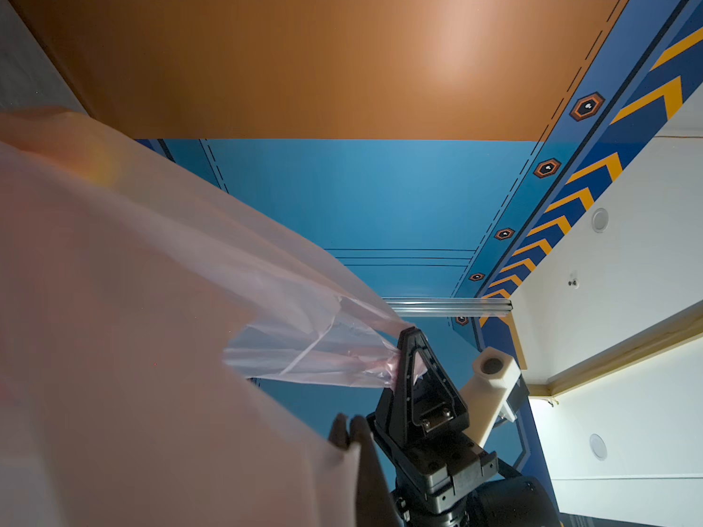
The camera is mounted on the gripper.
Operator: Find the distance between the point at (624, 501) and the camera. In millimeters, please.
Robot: It's roughly 1756 mm from the lens.
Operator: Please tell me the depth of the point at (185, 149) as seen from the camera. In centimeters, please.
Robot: 56.8 cm, roughly.
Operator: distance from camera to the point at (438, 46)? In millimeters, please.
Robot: 421 mm from the camera.
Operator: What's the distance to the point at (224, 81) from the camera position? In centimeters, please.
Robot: Somewhere near 46.9 cm.
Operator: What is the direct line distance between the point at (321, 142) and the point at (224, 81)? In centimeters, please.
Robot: Estimated: 17.2 cm.
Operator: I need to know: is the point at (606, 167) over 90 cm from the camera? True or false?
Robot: false
